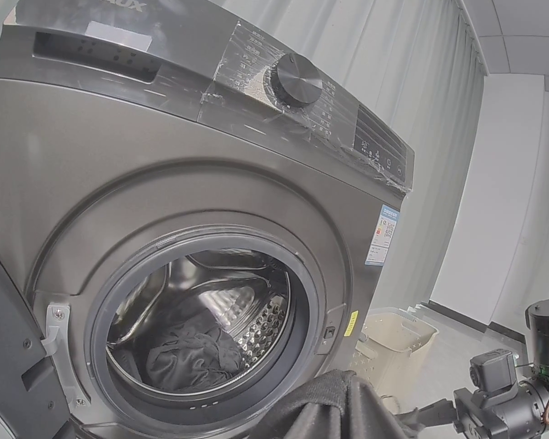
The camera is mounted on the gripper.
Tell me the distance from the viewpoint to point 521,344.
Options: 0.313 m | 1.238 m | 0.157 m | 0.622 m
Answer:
1.238 m
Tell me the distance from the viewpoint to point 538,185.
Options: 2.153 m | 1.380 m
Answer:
1.380 m
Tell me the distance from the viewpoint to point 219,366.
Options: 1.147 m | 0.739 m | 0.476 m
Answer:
0.476 m
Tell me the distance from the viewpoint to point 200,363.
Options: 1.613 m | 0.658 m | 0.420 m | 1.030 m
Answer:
0.420 m
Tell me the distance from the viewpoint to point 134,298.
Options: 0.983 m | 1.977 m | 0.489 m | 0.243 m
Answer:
0.489 m
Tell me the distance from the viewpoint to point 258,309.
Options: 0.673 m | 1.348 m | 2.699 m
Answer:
0.673 m
